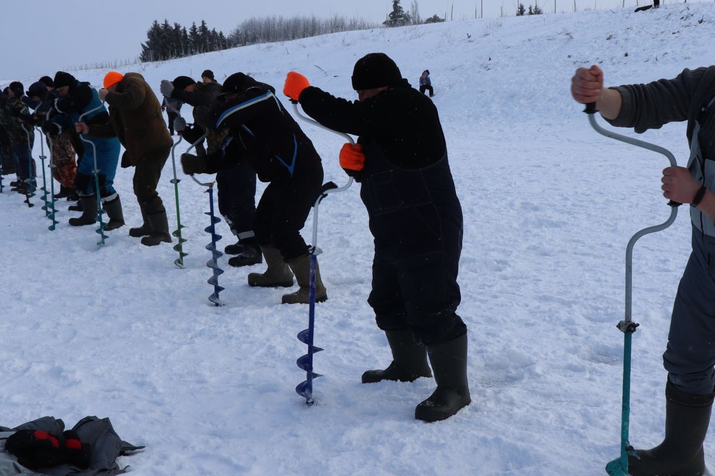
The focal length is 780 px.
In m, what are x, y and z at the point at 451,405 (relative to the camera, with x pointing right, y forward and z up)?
(0.48, 3.87, -0.85)

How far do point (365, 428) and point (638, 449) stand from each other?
4.36 ft

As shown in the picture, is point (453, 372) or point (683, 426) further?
point (453, 372)

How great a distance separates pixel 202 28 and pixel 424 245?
202ft

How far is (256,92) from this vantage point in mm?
6204

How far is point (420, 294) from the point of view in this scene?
3760 mm

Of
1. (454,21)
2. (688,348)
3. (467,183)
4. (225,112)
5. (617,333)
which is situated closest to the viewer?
(688,348)

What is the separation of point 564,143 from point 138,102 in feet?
36.2

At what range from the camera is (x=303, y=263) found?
6.06 metres

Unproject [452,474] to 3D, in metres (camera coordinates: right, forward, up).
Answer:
(0.41, 3.30, -1.03)

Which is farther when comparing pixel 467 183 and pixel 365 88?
pixel 467 183

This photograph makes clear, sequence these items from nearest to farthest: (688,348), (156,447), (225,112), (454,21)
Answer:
(688,348) < (156,447) < (225,112) < (454,21)

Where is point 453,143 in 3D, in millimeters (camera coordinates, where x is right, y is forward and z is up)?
(2172, 17567, 2127)

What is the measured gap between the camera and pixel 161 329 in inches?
221

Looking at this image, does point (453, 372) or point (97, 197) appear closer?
point (453, 372)

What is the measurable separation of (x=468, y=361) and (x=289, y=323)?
58.7 inches

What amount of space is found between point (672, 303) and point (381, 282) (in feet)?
8.93

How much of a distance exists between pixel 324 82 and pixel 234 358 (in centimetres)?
2776

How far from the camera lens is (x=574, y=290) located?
5.90 metres

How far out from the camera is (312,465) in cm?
350

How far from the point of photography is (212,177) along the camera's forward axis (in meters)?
12.4

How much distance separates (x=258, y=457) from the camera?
3607mm

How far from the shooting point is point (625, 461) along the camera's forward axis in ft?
8.64
